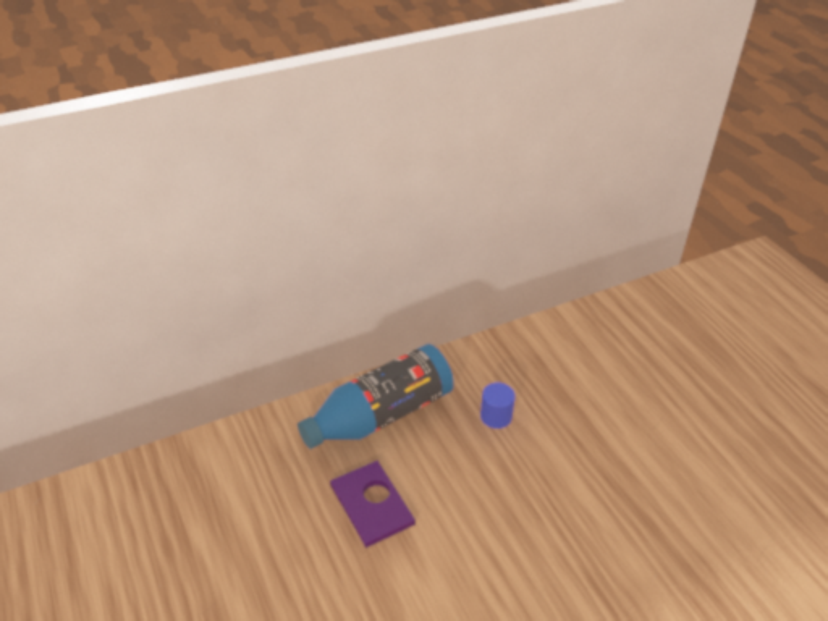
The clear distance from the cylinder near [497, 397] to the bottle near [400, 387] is 0.032 meters.
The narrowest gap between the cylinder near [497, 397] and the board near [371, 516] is 0.123 meters.
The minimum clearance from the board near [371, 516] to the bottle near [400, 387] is 0.027 meters.
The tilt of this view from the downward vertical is 48°.
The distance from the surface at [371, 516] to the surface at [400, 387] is 0.134 meters.
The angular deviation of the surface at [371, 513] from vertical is 90°.
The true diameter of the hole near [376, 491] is 0.026 meters.
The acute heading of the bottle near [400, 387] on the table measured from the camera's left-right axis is 35°.
